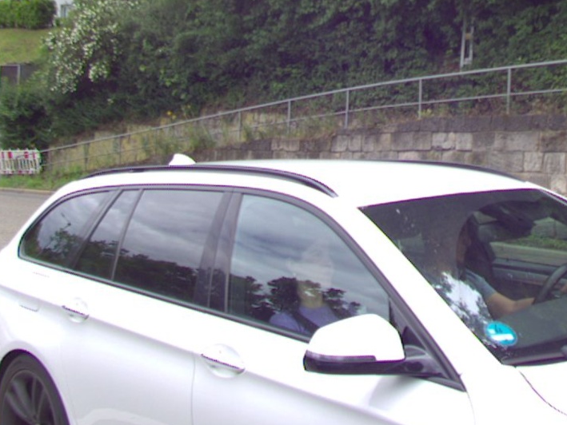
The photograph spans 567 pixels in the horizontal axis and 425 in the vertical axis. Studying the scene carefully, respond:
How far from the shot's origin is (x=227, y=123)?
21.7 m

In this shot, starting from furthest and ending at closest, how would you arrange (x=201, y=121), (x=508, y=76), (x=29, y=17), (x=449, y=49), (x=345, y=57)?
(x=29, y=17) → (x=201, y=121) → (x=345, y=57) → (x=449, y=49) → (x=508, y=76)

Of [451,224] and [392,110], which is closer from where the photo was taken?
[451,224]

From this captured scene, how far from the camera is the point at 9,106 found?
29570 mm

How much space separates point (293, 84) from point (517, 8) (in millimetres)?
6862

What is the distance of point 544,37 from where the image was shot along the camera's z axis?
13664mm

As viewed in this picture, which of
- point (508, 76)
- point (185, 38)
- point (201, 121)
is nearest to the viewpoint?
point (508, 76)

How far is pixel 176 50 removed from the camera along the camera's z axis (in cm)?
2211

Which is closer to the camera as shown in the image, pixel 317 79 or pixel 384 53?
pixel 384 53

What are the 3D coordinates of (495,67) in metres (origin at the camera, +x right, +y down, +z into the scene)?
(4.01, -2.66, 14.57)

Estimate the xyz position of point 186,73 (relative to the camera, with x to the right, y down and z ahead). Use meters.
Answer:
(-2.63, -3.78, 22.41)

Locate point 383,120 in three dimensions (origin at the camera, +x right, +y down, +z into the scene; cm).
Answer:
(215, -191, 1677)

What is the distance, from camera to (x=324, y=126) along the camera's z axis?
15839mm

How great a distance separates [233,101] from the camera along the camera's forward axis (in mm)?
21671

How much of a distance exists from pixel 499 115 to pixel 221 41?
8.88 m

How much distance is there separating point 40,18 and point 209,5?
80.1 ft

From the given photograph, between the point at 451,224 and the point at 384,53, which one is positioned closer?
the point at 451,224

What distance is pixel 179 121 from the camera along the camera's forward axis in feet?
77.9

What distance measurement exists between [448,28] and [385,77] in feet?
7.44

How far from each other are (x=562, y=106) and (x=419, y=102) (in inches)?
139

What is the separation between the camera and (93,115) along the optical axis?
27259 mm

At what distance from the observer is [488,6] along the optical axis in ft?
46.8

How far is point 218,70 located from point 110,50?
511cm
